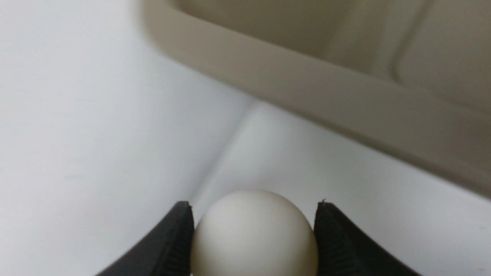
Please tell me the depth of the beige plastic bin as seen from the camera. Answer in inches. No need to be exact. 3
